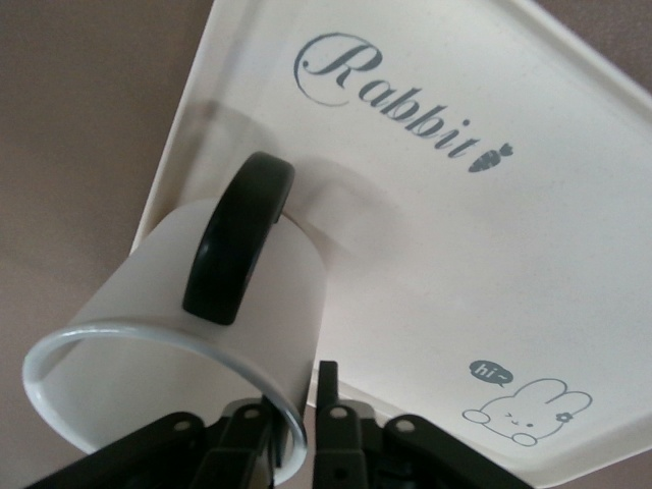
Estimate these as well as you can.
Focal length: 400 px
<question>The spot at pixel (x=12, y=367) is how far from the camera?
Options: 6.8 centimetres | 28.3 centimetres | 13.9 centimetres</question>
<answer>28.3 centimetres</answer>
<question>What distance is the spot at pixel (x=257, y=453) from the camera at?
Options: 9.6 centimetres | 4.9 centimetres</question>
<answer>9.6 centimetres</answer>
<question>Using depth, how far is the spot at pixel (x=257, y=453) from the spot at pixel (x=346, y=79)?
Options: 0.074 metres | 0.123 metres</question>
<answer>0.123 metres</answer>
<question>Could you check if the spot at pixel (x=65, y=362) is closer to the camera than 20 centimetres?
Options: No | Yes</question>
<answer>Yes</answer>
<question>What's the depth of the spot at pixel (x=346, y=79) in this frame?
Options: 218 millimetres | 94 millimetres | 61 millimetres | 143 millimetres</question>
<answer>143 millimetres</answer>
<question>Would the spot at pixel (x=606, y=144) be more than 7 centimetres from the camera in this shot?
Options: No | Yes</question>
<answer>Yes</answer>
